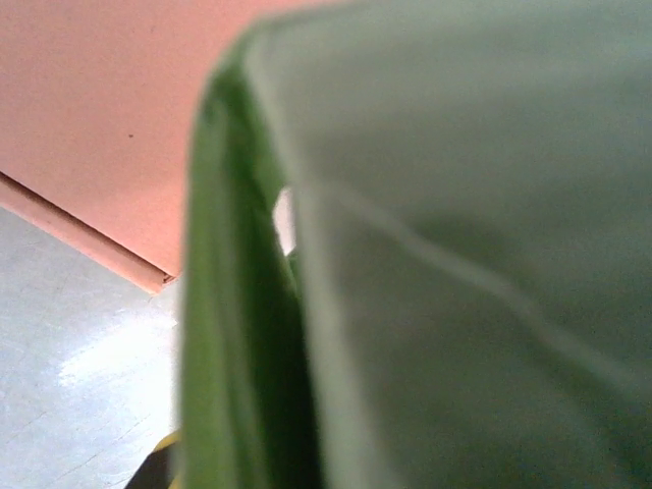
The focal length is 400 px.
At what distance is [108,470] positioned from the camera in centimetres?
18.9

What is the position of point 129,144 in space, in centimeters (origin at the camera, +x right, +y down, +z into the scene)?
(-5.2, -2.8, 10.9)

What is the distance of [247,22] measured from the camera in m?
0.11

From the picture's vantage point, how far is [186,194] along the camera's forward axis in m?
0.12

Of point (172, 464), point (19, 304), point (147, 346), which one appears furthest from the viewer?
point (147, 346)

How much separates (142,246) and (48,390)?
0.09 meters

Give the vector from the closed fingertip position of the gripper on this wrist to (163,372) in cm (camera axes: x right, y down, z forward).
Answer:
(-7.4, 2.4, 9.4)

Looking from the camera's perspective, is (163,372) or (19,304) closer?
(19,304)

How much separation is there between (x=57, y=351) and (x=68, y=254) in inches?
1.65

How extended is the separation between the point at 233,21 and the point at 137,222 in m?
0.06

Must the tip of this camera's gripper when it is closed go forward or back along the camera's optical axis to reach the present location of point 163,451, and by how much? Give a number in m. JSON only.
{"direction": "back", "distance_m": 0.033}

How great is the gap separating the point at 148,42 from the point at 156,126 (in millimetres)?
21

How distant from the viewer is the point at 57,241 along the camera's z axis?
0.14 m

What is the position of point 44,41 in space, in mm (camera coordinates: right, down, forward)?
(-64, -48, 92)

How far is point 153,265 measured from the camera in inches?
4.91

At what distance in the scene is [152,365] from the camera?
0.18 metres

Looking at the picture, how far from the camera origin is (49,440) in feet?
0.55

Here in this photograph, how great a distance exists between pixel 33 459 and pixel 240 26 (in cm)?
19.0

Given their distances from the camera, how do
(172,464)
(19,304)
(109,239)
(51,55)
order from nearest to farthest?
(172,464)
(51,55)
(109,239)
(19,304)

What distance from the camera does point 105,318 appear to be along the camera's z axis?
0.537 ft

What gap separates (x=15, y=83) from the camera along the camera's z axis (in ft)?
0.30

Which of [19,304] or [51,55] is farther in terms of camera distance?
[19,304]

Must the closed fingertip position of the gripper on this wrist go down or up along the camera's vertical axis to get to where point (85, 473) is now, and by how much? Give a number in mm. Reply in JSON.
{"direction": "down", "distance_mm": 70}

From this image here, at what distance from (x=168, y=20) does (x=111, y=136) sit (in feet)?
0.11

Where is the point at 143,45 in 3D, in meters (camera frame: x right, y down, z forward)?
(-0.046, -0.052, 0.103)

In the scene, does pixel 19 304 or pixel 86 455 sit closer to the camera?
pixel 19 304

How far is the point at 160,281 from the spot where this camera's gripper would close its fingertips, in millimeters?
67
